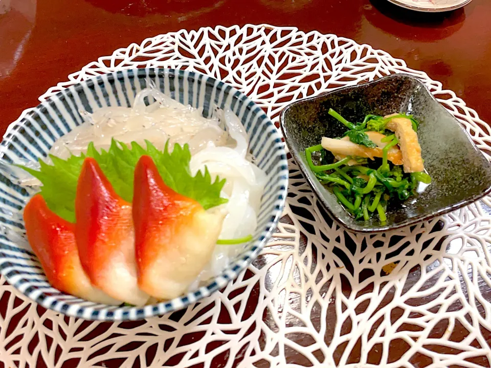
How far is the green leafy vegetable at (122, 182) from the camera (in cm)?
22.2
